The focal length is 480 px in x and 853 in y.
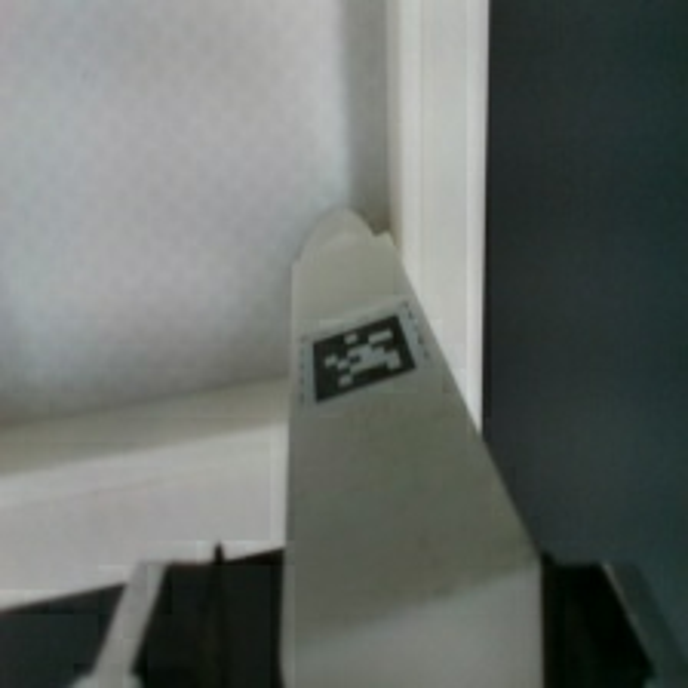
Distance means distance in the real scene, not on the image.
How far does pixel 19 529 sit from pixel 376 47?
15.4 cm

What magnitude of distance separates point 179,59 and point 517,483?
0.164m

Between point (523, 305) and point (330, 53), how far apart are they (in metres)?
0.095

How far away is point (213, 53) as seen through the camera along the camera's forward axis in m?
0.165

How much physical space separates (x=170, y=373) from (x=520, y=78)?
0.475 feet

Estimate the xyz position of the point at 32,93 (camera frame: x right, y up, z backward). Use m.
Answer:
(-0.106, 0.046, -0.162)

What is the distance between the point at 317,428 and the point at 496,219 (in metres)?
0.122

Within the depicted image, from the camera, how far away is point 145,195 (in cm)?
17.2

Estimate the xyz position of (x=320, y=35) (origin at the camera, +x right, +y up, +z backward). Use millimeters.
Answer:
(-10, 59, -167)

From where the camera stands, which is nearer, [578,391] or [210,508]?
[210,508]

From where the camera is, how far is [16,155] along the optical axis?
0.541 feet

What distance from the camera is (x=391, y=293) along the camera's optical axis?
0.123 meters

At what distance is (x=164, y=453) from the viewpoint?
168mm

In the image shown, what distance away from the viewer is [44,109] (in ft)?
0.535

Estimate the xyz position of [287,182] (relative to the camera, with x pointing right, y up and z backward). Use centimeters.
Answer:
(-2.2, 3.2, -17.6)

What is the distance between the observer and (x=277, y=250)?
18.0 centimetres

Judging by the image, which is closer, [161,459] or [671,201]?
[161,459]

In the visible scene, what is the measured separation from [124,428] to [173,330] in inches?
1.03

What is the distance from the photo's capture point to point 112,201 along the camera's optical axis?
6.72 inches

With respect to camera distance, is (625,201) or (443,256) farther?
(625,201)

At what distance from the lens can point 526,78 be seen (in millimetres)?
180
